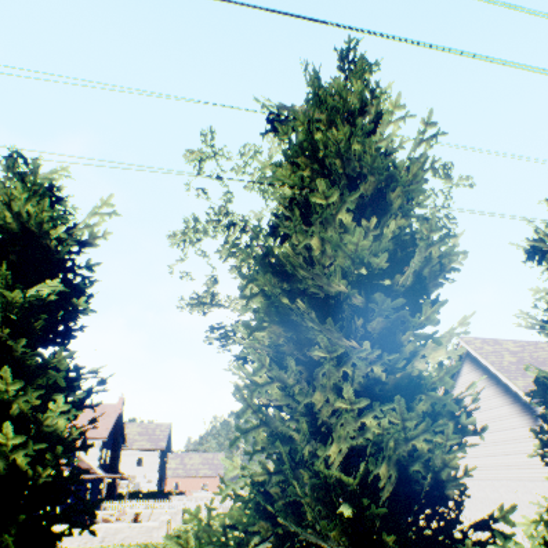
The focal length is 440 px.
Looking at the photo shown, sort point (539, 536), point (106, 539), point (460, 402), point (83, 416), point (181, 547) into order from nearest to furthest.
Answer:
point (181, 547), point (460, 402), point (539, 536), point (106, 539), point (83, 416)

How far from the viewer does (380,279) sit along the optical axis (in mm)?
7548

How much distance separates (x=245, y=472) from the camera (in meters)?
7.14

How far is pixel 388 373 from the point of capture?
619 centimetres

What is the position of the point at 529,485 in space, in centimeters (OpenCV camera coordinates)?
(1127, 926, 1712)

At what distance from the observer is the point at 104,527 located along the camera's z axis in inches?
782

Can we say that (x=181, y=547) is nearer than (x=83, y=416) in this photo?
Yes

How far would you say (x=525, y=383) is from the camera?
18448 mm

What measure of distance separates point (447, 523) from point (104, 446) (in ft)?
159

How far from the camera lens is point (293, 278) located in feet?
22.5

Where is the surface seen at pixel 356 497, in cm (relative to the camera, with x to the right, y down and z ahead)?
(105, 286, 523)

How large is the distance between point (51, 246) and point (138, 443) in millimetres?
65044

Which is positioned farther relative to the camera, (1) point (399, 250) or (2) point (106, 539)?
(2) point (106, 539)

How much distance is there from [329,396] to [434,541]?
121 inches

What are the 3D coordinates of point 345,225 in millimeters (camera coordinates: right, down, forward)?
(1138, -724, 6916)

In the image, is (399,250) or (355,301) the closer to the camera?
(355,301)

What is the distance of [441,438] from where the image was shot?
518 cm

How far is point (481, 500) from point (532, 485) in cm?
440

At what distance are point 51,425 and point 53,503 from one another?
6.67 feet

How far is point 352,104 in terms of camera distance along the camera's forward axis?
8.99 metres

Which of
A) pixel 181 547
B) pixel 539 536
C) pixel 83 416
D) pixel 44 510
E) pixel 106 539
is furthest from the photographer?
pixel 83 416

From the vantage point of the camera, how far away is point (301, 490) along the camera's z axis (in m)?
5.43

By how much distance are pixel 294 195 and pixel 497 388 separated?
1782 centimetres
